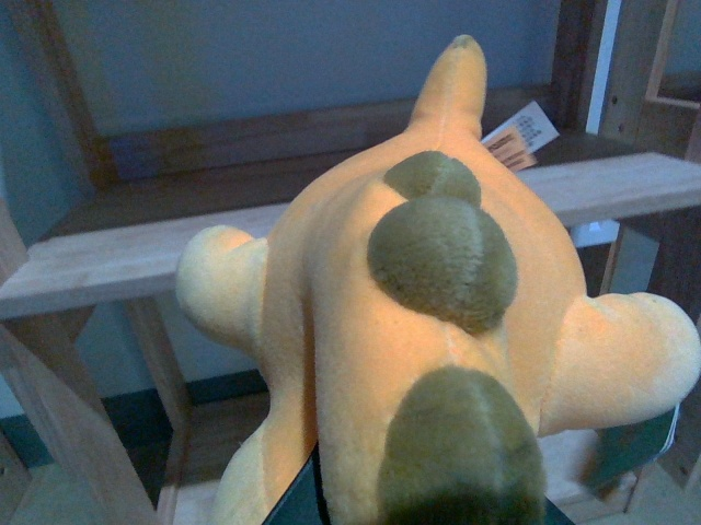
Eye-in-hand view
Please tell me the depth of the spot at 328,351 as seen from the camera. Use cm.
7.4 cm
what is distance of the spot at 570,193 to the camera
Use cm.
36.4 cm
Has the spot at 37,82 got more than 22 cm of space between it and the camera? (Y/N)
Y
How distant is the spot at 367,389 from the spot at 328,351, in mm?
12 mm
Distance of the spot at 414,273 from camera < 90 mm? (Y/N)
Y
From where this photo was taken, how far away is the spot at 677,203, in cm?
35.1 cm
